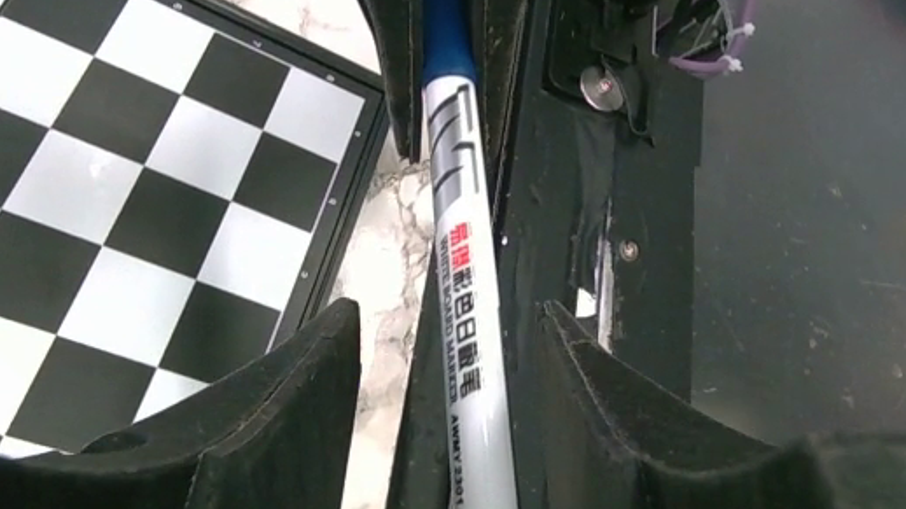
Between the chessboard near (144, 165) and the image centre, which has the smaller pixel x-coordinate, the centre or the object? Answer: the object
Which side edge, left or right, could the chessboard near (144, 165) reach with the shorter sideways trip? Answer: left
